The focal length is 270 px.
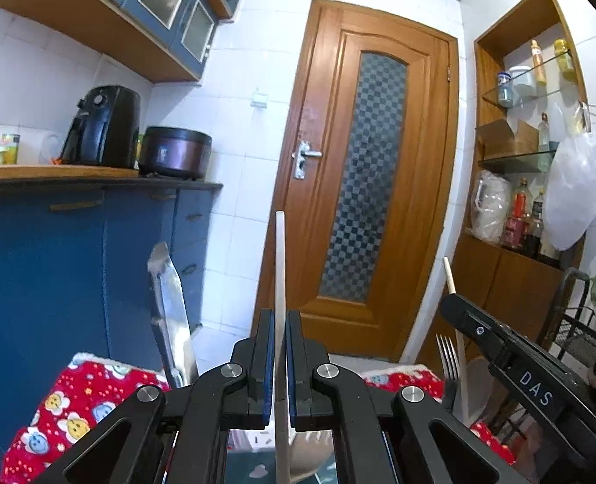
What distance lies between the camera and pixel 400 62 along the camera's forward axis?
3.660 ft

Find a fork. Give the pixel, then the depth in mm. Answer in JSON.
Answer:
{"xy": [448, 359], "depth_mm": 175}

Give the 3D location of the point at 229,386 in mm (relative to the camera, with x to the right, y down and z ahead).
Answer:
(-20, 43, 71)

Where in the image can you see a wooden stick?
(449, 277)

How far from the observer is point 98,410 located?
0.194 m

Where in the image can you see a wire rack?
[573, 332]

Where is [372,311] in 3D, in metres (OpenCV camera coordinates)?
(0.391, 0.359, 1.340)

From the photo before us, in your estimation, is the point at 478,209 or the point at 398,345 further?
the point at 398,345

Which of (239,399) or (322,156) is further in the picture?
(322,156)

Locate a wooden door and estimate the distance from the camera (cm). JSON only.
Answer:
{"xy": [367, 192], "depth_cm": 124.7}

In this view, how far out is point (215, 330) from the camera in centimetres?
140.4

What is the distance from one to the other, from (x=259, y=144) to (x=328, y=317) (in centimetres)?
92.6

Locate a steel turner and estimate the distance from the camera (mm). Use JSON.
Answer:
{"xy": [170, 319], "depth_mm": 122}

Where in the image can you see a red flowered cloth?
[69, 403]

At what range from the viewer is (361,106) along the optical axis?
3.836ft

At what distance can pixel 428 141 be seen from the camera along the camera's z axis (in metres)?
1.186

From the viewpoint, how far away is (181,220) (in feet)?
3.131

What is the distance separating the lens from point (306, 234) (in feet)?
4.186

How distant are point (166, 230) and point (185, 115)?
722 mm

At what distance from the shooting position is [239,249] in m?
1.328

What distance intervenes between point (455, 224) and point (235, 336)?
4.273ft

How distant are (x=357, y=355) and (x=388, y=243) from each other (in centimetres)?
63.4

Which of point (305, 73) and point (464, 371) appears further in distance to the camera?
point (305, 73)
